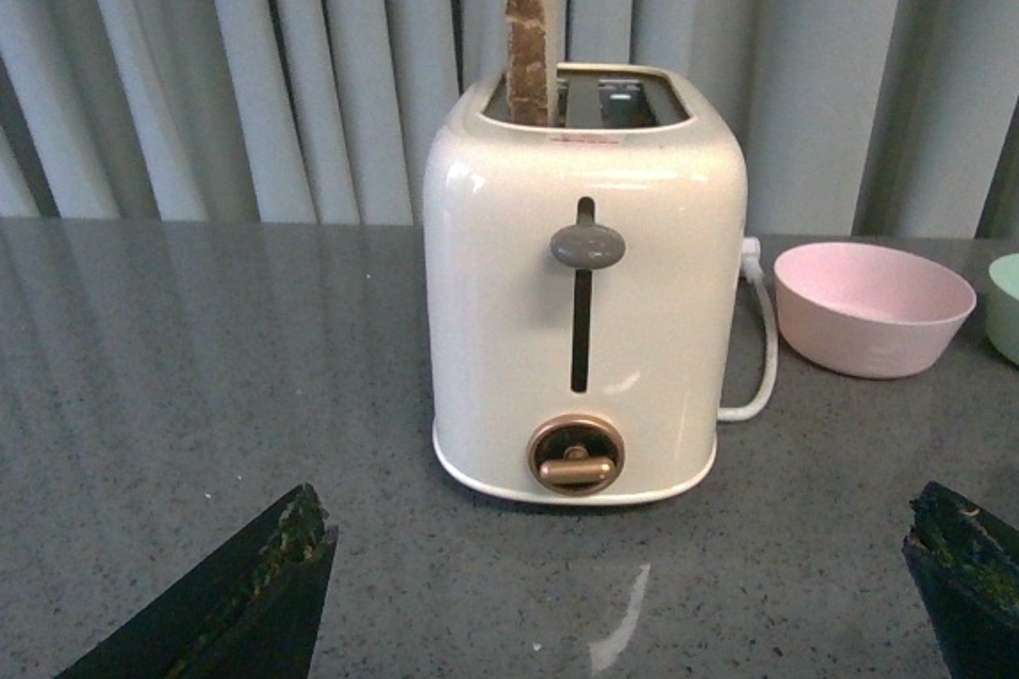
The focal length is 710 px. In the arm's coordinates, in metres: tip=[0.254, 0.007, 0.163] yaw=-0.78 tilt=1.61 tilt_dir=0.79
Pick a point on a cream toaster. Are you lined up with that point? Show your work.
Cream toaster: pixel (585, 291)
Where the gripper would land if lowered vertically: below the image
Error right in the image ≈ 0.006 m
Error up in the image ≈ 0.151 m
Image right, in the arm's axes = (cos(yaw), sin(yaw)) = (cos(-0.78), sin(-0.78)) = (0.711, -0.703)
Image up, in the arm's axes = (-sin(yaw), cos(yaw)) = (0.703, 0.711)
Move = error right * image right + error up * image up = 0.006 * (0.711, -0.703) + 0.151 * (0.703, 0.711) = (0.110, 0.103) m
Target = tip + move = (0.254, 0.007) + (0.110, 0.103) = (0.364, 0.110) m
Distance to move = sqrt(0.110^2 + 0.103^2) = 0.151 m
Lined up (within 0.02 m)? 0.151 >= 0.02, so no
